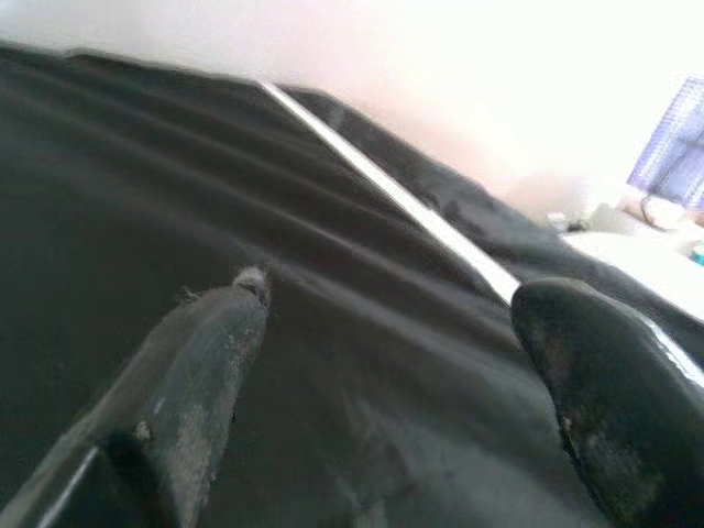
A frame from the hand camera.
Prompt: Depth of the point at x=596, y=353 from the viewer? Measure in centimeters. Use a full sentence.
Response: The point at x=596, y=353 appears at a camera distance of 7.2cm.

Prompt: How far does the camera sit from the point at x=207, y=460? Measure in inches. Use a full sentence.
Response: The camera is separated from the point at x=207, y=460 by 2.8in.

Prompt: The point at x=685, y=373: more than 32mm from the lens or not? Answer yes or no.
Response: Yes.

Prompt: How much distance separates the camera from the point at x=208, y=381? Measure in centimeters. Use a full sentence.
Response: From where the picture was taken, the point at x=208, y=381 is about 6.9cm away.

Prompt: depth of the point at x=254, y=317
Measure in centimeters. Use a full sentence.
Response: From the lens, the point at x=254, y=317 is about 9.0cm away.

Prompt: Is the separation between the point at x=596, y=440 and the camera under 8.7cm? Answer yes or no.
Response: Yes.

